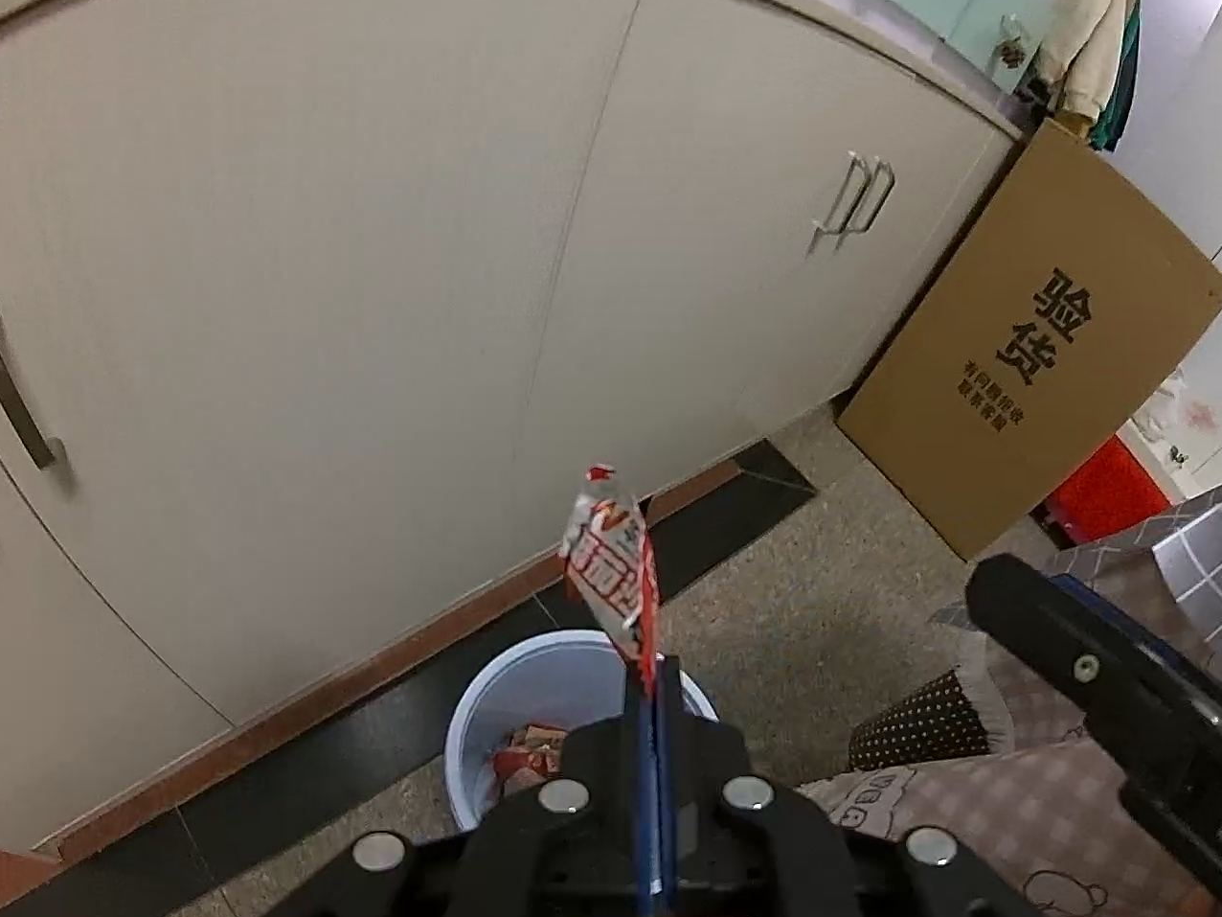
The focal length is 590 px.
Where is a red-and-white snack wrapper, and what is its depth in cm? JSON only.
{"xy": [610, 564], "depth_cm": 13.0}
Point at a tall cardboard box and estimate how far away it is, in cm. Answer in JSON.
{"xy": [1073, 296], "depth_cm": 75.7}
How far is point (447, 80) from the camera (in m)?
0.21
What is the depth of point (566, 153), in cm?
29.5
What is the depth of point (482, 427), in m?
0.47
